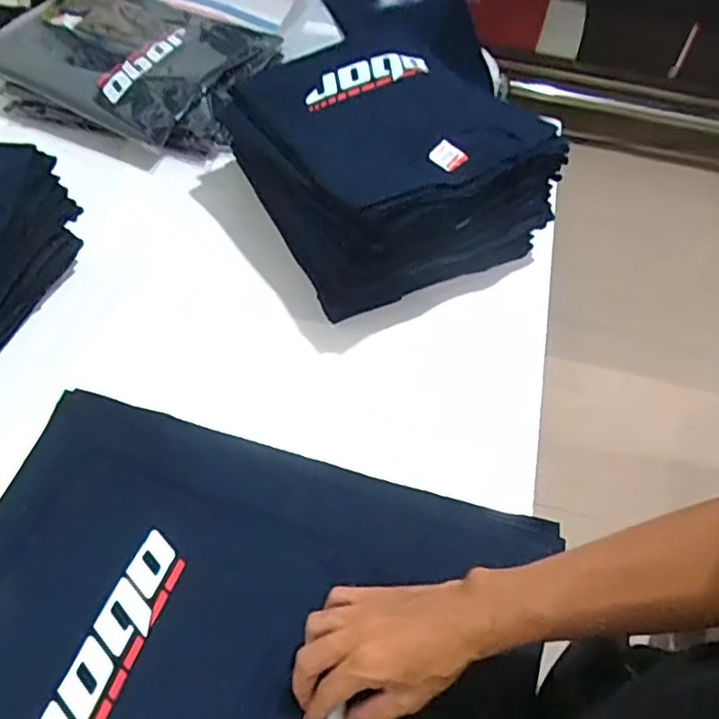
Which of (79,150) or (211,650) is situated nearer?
(211,650)

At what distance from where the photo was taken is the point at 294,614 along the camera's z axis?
1.853 feet

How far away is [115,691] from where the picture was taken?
20.45 inches

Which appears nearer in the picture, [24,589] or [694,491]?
[24,589]

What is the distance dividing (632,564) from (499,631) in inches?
4.22

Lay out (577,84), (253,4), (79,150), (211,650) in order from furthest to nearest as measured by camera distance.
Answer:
(577,84) > (253,4) > (79,150) > (211,650)

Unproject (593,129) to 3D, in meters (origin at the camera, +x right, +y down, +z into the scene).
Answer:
(0.905, -0.891, 2.456)

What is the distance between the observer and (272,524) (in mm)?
608

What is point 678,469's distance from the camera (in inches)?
65.44

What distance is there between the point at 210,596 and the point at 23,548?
0.167 m

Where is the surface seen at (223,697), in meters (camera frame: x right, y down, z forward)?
(-0.108, 0.270, 0.525)

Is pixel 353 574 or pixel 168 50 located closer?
pixel 353 574

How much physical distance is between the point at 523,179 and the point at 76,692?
67.4cm

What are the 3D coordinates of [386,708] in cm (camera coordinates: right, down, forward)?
(2.1, 26.0, 48.8)

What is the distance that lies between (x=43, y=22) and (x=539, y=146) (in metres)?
0.730

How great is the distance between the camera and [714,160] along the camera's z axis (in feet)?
7.534

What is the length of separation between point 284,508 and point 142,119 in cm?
59.8

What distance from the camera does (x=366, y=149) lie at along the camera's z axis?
756mm

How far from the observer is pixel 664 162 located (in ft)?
7.813

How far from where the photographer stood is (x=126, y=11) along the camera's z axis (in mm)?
992

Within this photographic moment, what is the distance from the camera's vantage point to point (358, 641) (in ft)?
1.590

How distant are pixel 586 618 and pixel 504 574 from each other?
0.213ft

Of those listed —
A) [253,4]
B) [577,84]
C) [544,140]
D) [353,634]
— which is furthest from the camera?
[577,84]
